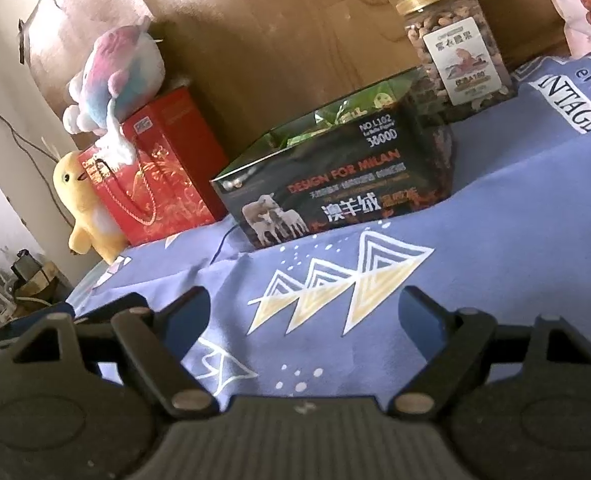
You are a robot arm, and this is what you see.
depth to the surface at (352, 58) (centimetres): 47
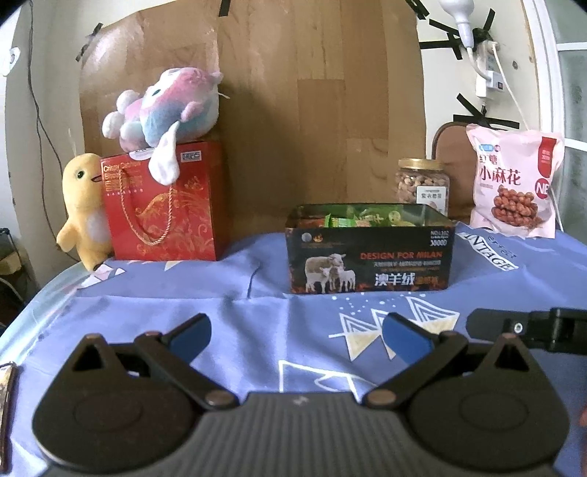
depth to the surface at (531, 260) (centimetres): 34
